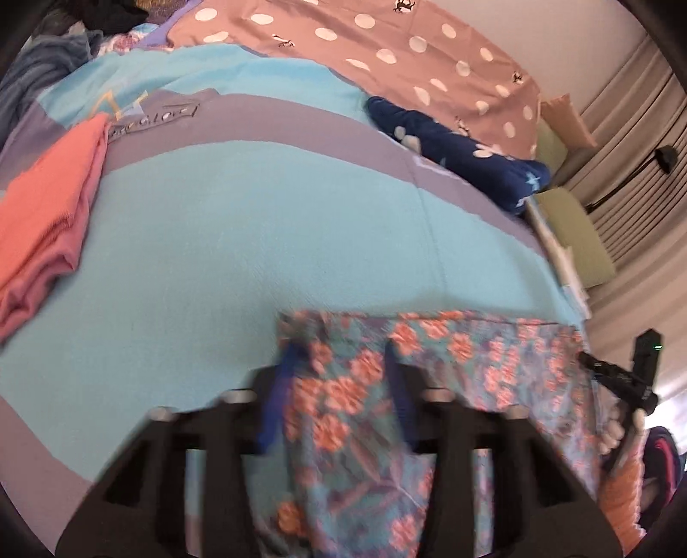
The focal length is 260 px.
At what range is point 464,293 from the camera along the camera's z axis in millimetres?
190

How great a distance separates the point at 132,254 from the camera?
0.417 feet

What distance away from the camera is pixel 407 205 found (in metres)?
0.216

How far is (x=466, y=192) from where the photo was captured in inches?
12.19

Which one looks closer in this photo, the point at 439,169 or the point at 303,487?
the point at 303,487

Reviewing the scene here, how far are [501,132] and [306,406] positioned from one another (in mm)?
1136

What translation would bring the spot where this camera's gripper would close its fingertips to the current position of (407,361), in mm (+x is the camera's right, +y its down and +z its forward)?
(37, 10, 6)

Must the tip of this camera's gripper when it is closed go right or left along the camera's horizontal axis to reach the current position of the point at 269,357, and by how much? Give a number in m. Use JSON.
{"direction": "left", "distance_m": 0.033}

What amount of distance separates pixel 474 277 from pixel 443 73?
89.9 centimetres

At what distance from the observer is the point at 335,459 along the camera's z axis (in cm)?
9.6

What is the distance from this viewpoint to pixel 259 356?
114 mm

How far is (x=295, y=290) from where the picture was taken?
137 millimetres

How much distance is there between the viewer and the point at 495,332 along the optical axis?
17.6 cm

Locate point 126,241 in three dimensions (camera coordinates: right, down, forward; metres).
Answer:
(-0.143, -0.026, 0.132)

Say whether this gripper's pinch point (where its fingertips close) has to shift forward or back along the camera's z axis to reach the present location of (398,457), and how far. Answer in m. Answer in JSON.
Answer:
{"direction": "back", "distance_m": 0.025}

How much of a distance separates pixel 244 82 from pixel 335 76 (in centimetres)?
23.1

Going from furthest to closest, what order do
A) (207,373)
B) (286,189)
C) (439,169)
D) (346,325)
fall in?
(439,169) → (286,189) → (346,325) → (207,373)

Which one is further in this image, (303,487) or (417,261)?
(417,261)

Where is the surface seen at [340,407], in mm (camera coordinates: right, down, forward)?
(0, 58, 110)

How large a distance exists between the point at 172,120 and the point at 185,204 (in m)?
0.161

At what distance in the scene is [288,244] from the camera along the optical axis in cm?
15.1

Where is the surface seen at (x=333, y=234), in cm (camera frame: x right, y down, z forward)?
(-0.4, -2.9, 16.7)

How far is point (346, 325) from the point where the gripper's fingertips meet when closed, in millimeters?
12

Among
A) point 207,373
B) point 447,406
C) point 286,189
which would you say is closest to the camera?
point 447,406

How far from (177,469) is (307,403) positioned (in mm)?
63

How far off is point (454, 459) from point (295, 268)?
0.393 ft

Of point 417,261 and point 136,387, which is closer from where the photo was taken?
point 136,387
